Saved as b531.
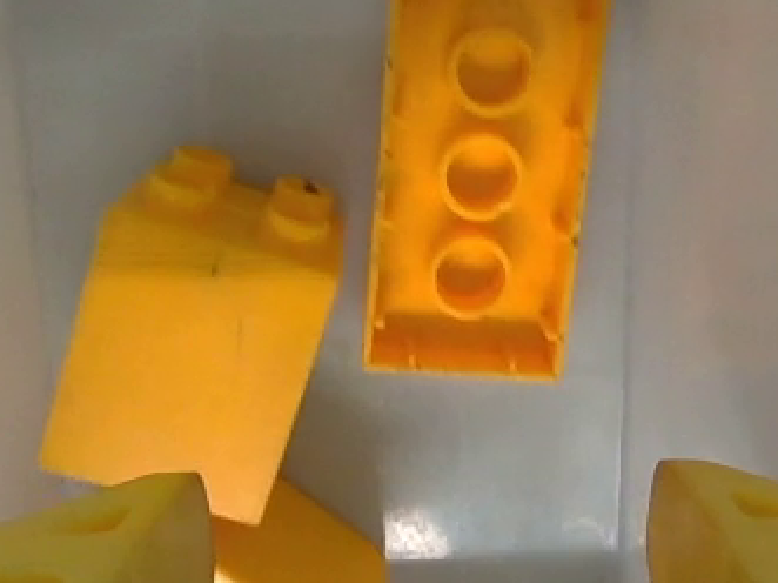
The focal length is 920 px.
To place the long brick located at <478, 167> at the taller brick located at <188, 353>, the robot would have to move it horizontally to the left in the image.
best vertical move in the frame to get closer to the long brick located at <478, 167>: up
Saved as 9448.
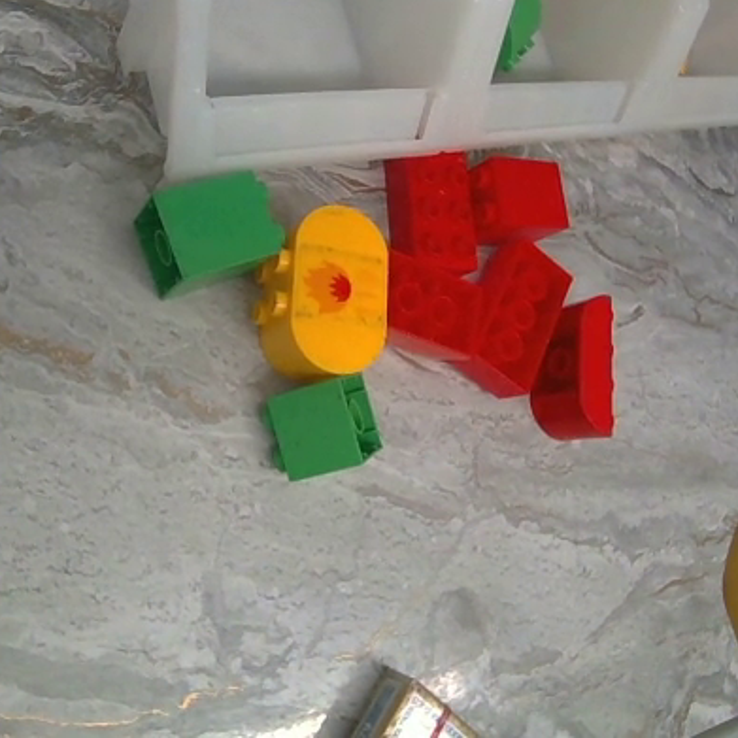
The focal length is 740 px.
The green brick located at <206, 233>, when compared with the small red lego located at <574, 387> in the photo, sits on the left.
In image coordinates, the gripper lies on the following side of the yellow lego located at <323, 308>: right.
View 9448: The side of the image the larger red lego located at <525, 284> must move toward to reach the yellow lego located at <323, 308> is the left.
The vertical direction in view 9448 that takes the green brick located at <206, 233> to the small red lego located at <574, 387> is down.
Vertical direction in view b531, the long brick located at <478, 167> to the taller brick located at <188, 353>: down.
